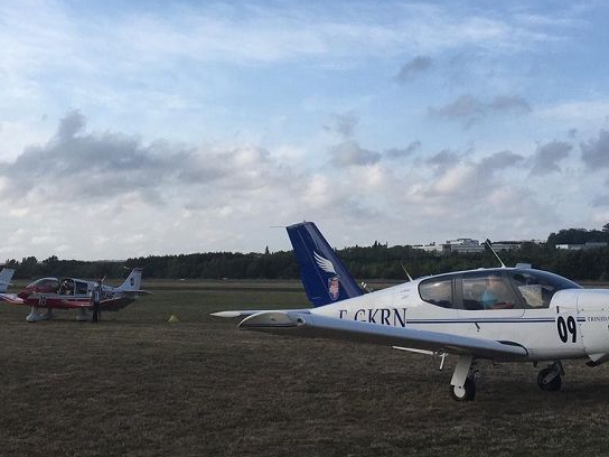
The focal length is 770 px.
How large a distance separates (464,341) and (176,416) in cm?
396

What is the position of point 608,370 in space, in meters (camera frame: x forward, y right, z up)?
(14.54, 5.63, -2.62)

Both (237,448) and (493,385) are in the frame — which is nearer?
(237,448)

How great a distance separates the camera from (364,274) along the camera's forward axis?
256ft

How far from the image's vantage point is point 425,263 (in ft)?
127

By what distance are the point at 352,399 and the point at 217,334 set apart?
38.5 ft

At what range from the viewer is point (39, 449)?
7.74m

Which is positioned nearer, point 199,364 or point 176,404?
point 176,404

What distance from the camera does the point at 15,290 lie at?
60.4 metres

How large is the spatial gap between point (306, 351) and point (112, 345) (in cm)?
488

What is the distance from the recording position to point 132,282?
3537 centimetres

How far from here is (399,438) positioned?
844 cm

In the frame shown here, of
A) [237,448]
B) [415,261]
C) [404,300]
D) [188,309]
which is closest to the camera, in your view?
[237,448]

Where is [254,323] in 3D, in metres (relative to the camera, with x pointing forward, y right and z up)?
(9.03, -0.59, -1.11)

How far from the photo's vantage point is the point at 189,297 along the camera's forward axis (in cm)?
5208

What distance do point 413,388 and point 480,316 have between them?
5.53 feet

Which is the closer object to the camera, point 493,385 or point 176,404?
point 176,404

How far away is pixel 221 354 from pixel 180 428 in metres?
8.00

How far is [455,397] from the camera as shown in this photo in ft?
36.4

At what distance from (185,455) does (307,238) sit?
744cm

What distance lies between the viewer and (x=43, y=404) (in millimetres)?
10359

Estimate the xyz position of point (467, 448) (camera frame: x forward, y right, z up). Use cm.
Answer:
(794, 165, -223)

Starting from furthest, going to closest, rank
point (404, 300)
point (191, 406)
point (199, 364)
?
1. point (199, 364)
2. point (404, 300)
3. point (191, 406)
